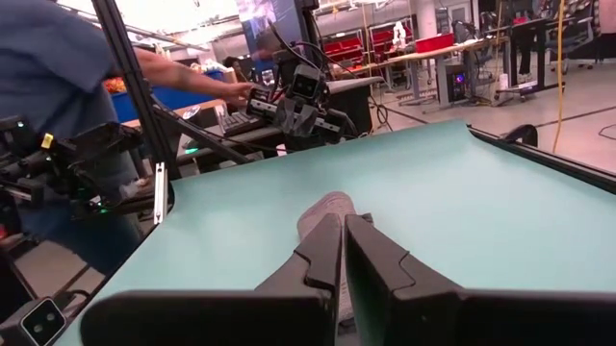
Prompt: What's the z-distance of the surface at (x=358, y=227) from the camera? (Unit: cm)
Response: I'd say 9.1 cm.

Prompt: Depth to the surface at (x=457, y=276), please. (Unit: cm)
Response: Somewhere near 33.1 cm.

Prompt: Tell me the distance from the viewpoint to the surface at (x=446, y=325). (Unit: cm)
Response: 4.0 cm or so.

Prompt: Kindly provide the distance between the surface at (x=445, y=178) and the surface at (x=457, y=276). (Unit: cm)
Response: They're about 26.3 cm apart.

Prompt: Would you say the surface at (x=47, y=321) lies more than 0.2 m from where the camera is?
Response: Yes

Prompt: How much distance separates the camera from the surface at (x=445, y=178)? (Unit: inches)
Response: Roughly 22.0 in.

